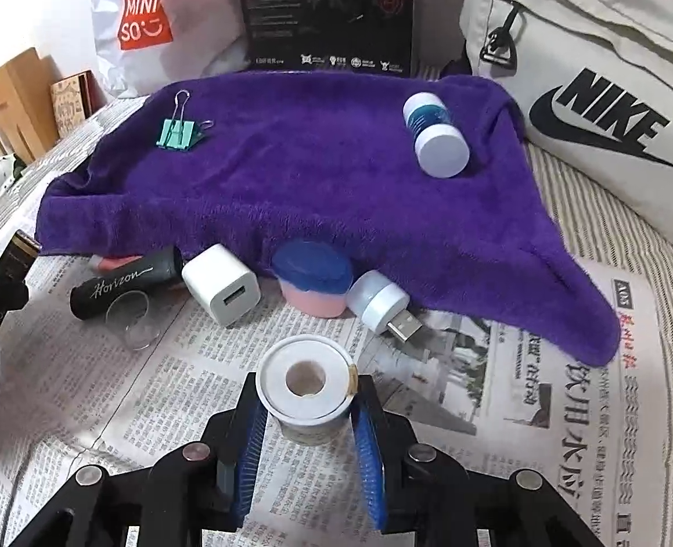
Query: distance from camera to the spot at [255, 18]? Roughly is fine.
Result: About 14 inches from the camera.
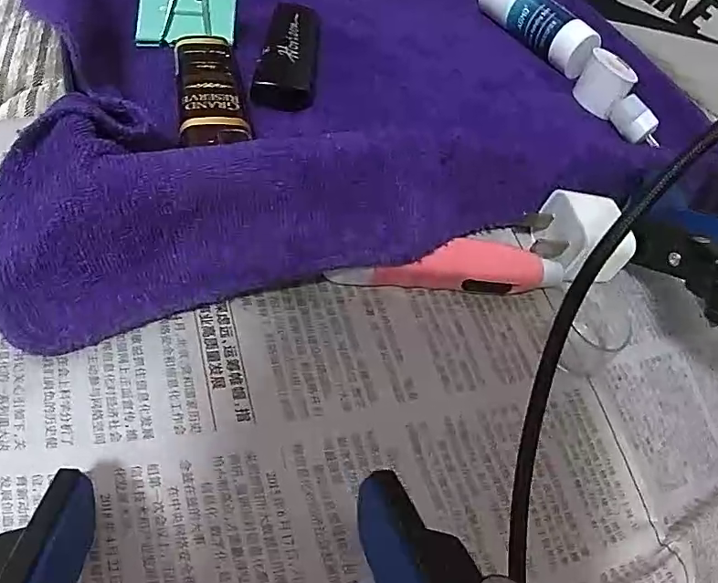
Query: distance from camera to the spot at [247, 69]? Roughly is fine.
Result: About 9 inches from the camera.
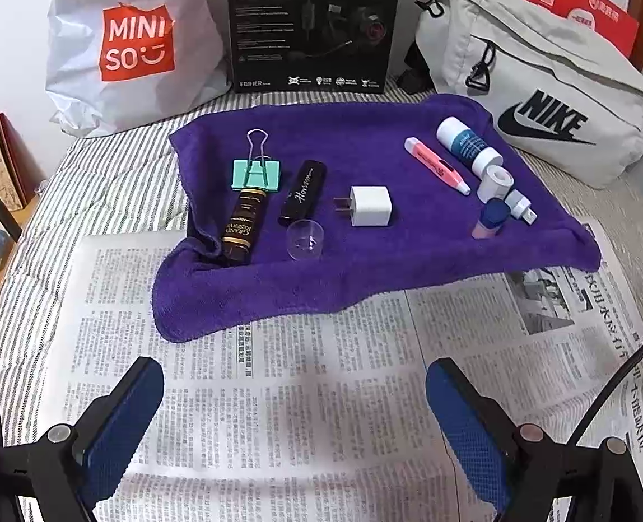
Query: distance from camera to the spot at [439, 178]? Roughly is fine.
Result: About 13 inches from the camera.
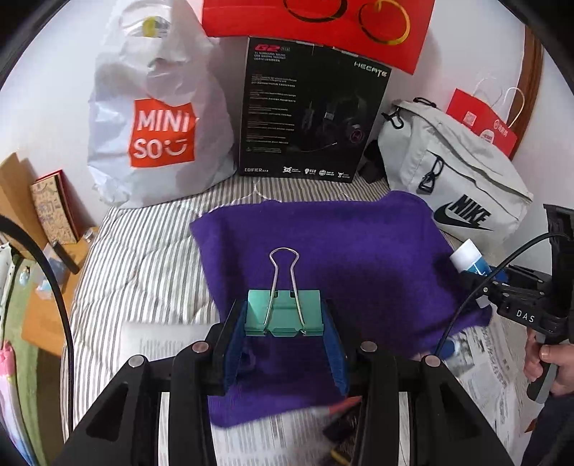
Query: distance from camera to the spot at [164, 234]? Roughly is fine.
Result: About 10 inches from the camera.
